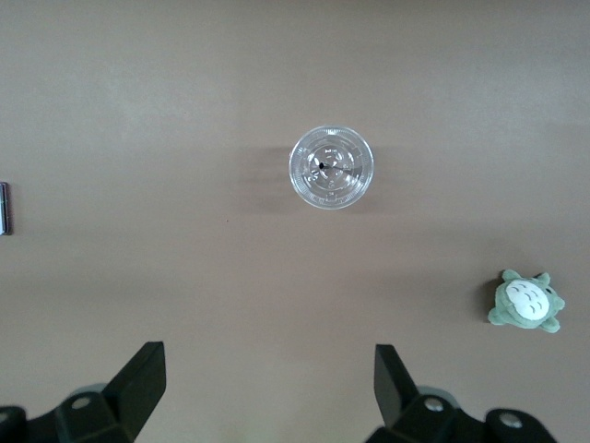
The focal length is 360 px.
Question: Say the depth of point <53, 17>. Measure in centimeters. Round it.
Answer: 52

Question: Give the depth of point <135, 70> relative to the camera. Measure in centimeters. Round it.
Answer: 53

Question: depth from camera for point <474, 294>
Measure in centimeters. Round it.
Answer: 60

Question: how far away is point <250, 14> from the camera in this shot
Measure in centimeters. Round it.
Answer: 52

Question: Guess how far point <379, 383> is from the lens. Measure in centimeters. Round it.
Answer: 14

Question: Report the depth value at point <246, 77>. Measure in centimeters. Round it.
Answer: 53

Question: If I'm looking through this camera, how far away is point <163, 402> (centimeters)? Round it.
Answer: 65

